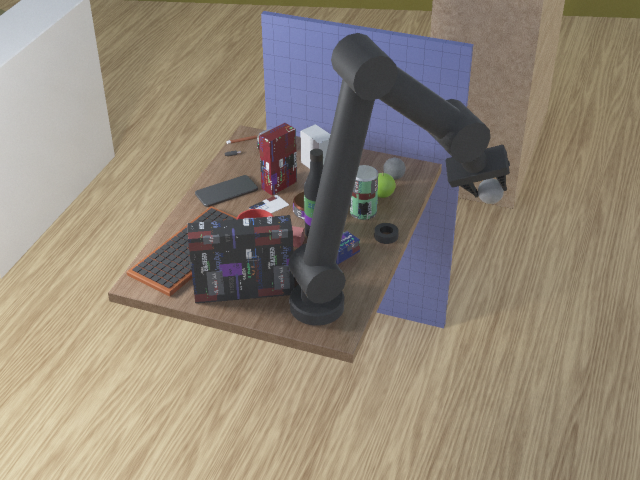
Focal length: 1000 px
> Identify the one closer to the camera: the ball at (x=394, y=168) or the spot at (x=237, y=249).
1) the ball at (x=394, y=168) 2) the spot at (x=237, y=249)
2) the spot at (x=237, y=249)
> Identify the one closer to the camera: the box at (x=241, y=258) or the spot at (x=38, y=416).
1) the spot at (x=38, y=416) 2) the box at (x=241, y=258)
2) the box at (x=241, y=258)
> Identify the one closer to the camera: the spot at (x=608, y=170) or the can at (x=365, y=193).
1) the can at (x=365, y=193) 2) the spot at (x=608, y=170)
1) the can at (x=365, y=193)
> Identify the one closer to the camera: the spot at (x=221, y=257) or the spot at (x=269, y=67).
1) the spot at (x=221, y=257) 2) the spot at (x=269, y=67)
1) the spot at (x=221, y=257)
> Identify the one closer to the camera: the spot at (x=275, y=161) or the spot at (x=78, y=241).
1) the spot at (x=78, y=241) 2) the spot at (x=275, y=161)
2) the spot at (x=275, y=161)
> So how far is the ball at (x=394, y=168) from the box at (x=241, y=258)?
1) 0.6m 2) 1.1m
1) 0.6m
